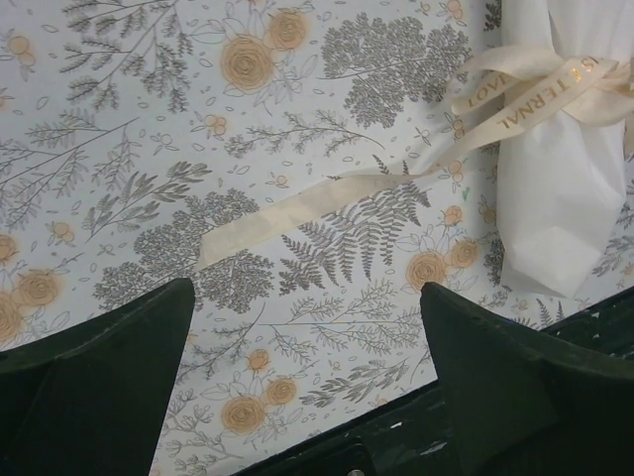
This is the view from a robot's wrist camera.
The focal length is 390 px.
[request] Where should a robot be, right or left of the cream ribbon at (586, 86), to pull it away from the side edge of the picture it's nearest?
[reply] Left
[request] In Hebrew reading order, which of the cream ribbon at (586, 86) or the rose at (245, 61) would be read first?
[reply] The cream ribbon
